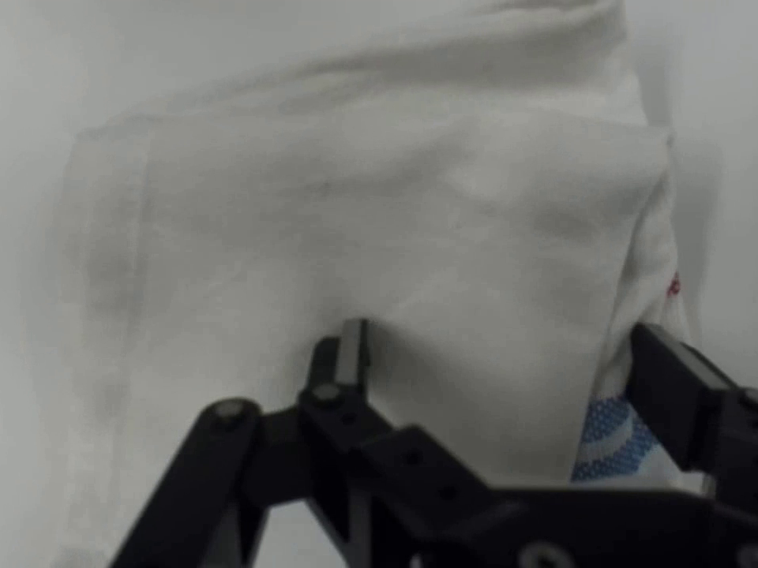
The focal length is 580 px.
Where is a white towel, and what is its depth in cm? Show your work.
Location: (408, 182)
Edge pixels: (73, 324), (669, 218)
Apparent size = sqrt((669 - 73)^2 + (324 - 218)^2) = 605 px
Physical size ≈ 17.1 cm
Distance = focal length * physical size / apparent size = 580 * 17.1 / 605 = 16.4 cm
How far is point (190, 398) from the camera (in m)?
0.174
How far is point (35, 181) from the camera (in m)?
0.183
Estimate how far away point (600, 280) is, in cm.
15.1
